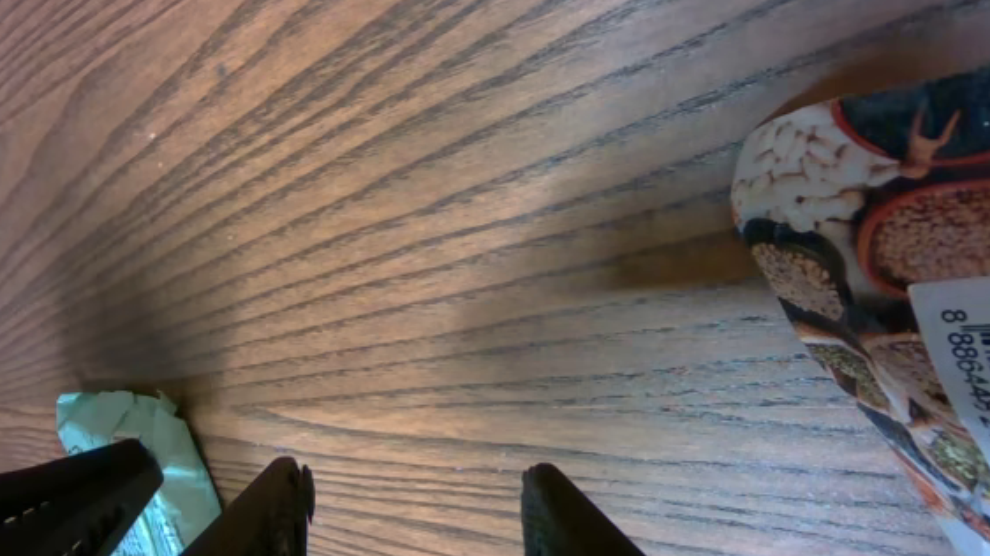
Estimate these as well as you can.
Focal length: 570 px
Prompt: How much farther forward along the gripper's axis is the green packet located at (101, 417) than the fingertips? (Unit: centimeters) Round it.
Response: I'd say 11 cm.

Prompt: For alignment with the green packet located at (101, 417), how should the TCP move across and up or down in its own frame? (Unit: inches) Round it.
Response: To line the gripper up with the green packet located at (101, 417) in its own frame, it should move 5 in to the left and 3 in down.

